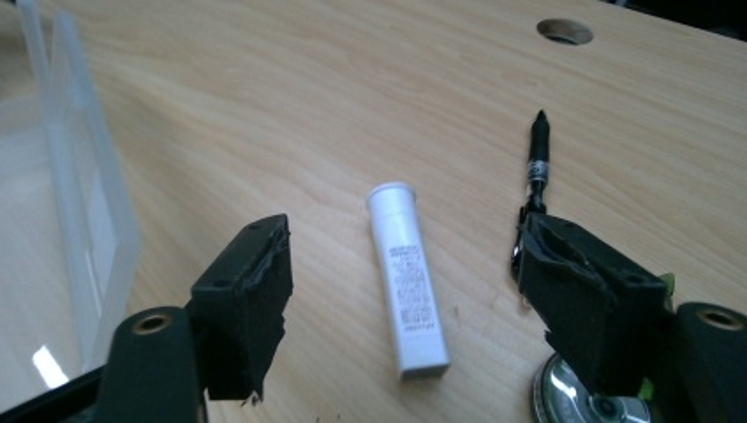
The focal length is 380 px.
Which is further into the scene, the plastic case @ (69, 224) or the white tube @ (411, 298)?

the plastic case

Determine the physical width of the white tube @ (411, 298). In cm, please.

roughly 1.9 cm

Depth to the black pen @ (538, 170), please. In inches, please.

roughly 8.7 in

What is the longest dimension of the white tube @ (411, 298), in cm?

roughly 8.9 cm

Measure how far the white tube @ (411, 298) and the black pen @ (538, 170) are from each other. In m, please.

roughly 0.118 m

